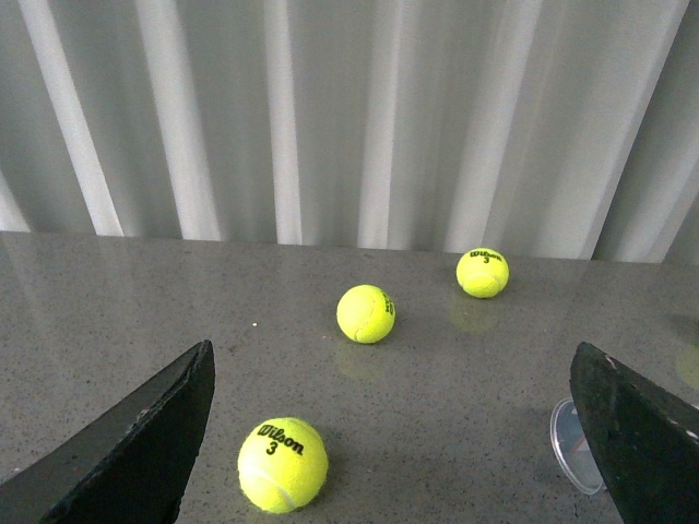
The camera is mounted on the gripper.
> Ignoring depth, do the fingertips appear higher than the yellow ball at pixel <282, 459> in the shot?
yes
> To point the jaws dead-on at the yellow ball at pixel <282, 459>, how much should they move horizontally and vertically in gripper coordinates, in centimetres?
5.7 centimetres to the left, then 20.6 centimetres down
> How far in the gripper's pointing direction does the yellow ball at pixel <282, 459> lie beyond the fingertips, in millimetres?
approximately 125 millimetres
